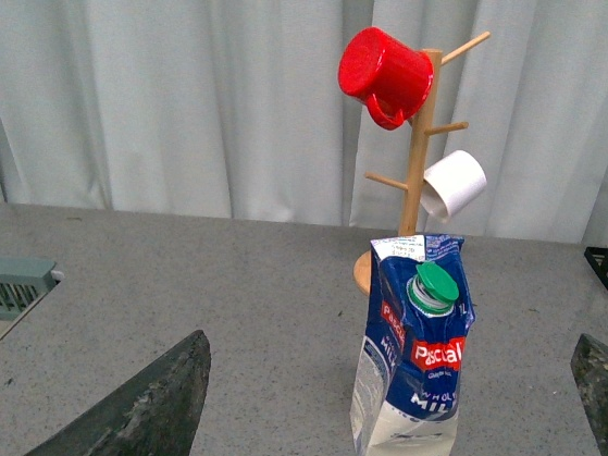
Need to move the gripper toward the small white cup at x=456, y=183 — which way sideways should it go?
right
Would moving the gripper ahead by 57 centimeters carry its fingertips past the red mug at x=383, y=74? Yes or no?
Yes
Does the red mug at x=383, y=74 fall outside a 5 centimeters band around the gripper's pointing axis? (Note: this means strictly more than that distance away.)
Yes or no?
No
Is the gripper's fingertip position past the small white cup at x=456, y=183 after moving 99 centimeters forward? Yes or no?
Yes
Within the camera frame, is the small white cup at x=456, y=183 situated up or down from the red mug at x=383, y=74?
down
